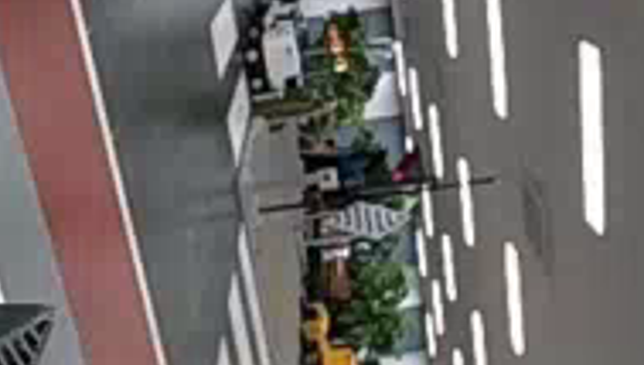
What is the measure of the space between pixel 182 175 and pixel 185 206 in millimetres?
211

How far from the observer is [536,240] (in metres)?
6.598

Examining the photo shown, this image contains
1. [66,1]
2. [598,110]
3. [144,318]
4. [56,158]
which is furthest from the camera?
[598,110]

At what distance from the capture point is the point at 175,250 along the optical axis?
14.934ft

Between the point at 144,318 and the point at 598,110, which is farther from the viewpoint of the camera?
the point at 598,110

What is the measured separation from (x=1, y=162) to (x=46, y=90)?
1.944 feet

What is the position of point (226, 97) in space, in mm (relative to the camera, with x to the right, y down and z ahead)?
(-970, -876, 7448)

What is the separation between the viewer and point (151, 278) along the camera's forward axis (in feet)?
13.034

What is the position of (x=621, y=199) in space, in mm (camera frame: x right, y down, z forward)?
(1813, 96, 4492)

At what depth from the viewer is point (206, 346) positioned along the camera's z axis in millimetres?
5035

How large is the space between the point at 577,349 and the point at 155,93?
12.715 feet

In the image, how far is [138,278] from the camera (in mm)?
3767

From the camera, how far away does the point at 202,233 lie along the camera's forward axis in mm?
5435

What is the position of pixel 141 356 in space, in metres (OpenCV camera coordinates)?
(-0.868, 0.825, 3.659)

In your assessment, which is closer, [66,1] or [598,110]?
[66,1]

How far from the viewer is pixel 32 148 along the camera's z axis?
269.5 cm

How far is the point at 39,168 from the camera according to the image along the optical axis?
2.732 meters

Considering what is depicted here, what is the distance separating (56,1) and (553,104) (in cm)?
370.9

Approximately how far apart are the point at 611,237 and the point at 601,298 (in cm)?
62.8

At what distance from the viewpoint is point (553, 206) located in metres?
5.922

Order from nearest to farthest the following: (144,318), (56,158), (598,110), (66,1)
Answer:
(56,158), (66,1), (144,318), (598,110)

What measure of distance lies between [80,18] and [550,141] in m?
3.799
